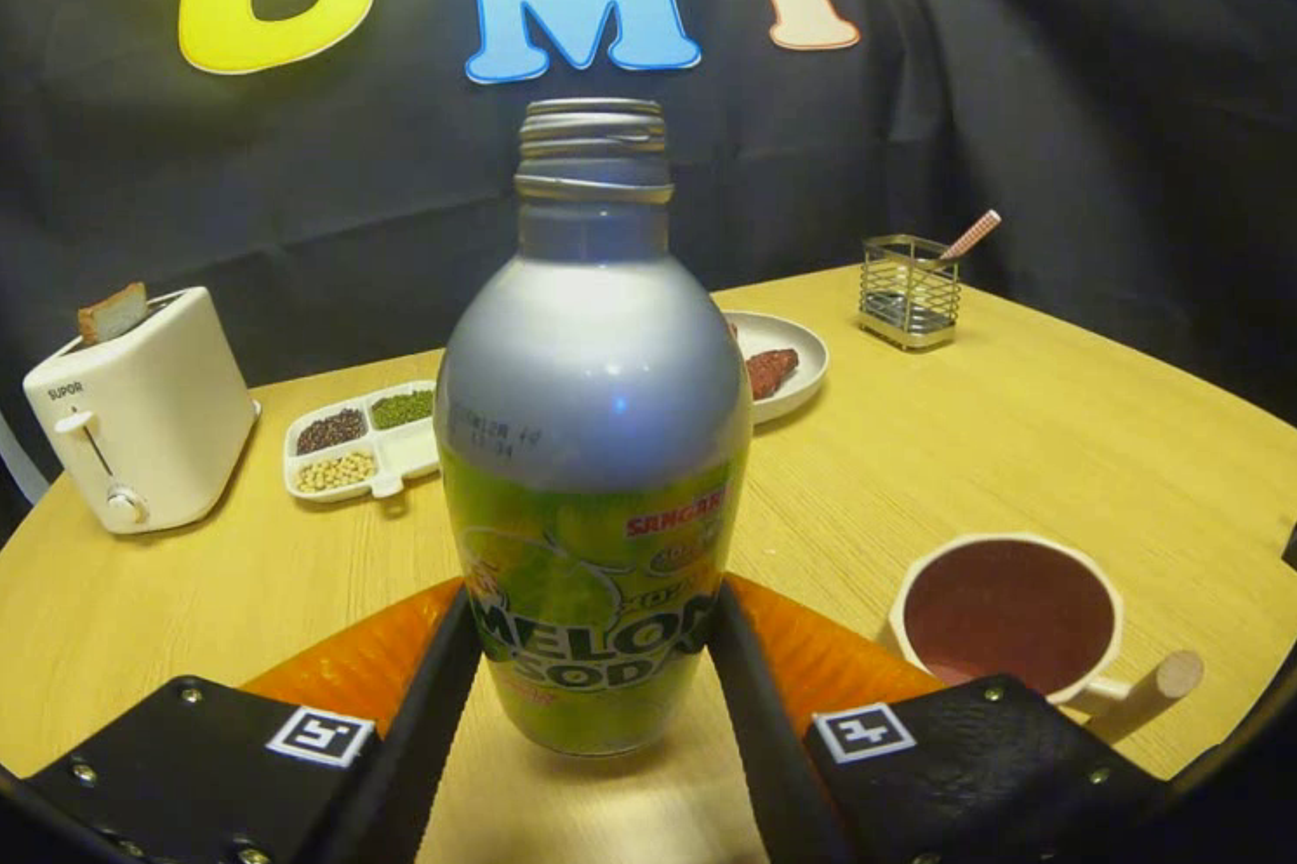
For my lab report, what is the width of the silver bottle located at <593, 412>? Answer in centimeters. 5.6 centimeters
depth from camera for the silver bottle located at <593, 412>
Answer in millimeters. 84 millimeters
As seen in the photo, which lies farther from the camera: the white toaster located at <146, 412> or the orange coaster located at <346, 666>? the white toaster
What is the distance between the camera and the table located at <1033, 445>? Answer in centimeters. 29.4 centimeters
